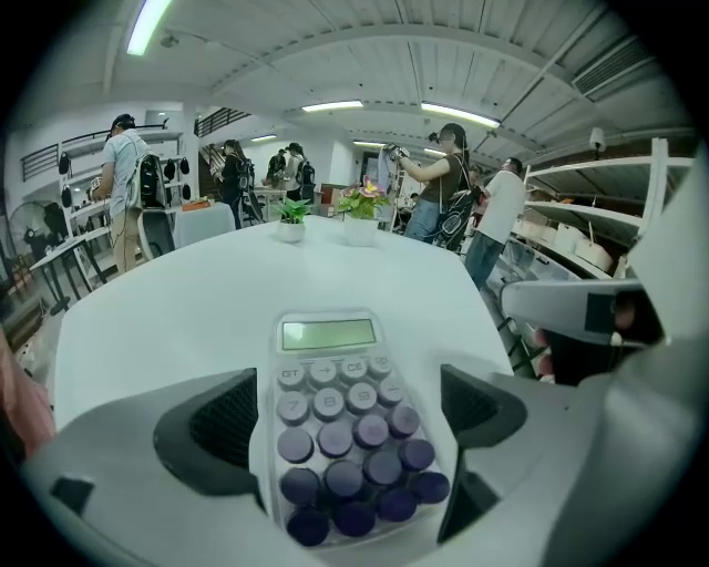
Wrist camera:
Which would the camera see as farther away: the small green plant at (x=291, y=218) or the spot at (x=399, y=285)?
=> The small green plant at (x=291, y=218).
Work out how far the flowering plant at (x=360, y=210) is from the camera's viewpoint.
=> 0.322 metres.
Calculate the distance from the spot at (x=399, y=285) to the flowering plant at (x=360, y=210).
=> 0.173 metres.
What's the depth to the spot at (x=367, y=254)?
=> 0.357 metres.
How far into the scene is the spot at (x=294, y=250), counting from the camera?
=> 0.314 metres.
Do you think the spot at (x=429, y=352) or the spot at (x=318, y=204) is closer to the camera?
=> The spot at (x=429, y=352).
Which lies at a shorter distance from the camera: the spot at (x=481, y=161) or the spot at (x=199, y=302)?
=> The spot at (x=199, y=302).
